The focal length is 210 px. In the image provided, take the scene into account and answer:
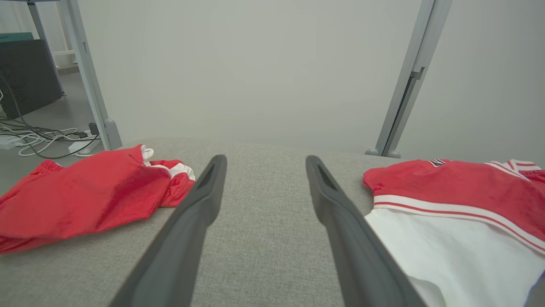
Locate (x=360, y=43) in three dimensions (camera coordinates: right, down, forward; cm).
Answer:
(23.4, -28.0, 54.4)

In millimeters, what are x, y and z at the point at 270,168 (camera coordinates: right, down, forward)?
(-2, 31, 329)

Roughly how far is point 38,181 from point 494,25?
916mm

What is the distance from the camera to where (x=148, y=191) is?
0.23 metres

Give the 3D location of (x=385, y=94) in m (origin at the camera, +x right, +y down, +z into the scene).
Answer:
(0.327, -0.159, 0.597)

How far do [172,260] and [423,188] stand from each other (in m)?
0.26

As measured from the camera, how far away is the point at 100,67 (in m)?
0.68

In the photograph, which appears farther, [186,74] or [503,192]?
[186,74]

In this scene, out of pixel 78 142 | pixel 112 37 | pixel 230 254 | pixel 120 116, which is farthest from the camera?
pixel 78 142

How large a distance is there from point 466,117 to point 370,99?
0.936 feet

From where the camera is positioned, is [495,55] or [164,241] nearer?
[164,241]

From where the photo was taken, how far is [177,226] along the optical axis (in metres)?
0.07

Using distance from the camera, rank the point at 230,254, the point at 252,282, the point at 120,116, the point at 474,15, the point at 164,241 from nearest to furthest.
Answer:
the point at 164,241, the point at 252,282, the point at 230,254, the point at 474,15, the point at 120,116

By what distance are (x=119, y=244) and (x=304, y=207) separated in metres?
0.20

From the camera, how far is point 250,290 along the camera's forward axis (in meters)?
0.17

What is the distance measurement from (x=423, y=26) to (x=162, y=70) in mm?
750

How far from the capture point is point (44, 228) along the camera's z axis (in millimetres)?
176

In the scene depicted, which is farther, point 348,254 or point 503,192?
point 503,192

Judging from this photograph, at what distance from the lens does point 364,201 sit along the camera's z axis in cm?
26.7

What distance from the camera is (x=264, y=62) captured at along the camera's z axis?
1.978ft

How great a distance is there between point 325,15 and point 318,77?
0.16m

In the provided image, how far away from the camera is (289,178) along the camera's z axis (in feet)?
1.01

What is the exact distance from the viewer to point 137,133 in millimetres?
790
